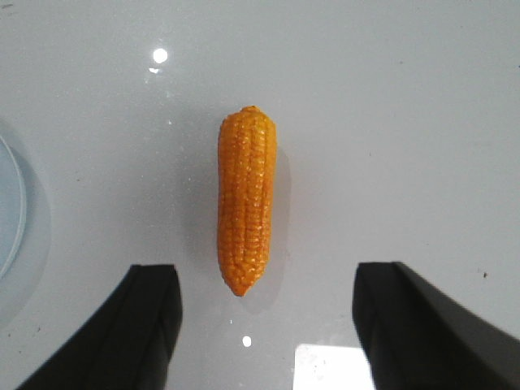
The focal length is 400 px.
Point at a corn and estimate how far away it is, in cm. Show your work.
Pixel: (248, 132)
Opposite edges: (238, 295), (250, 107)
Size in pixels = sqrt((250 - 238)**2 + (295 - 107)**2) = 188 px
Real size ~ 13.8 cm
Depth = focal length * real size / size in pixels = 400 * 13.8 / 188 = 29.4 cm
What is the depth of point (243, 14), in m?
0.354
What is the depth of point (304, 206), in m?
0.321
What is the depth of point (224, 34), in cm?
35.1
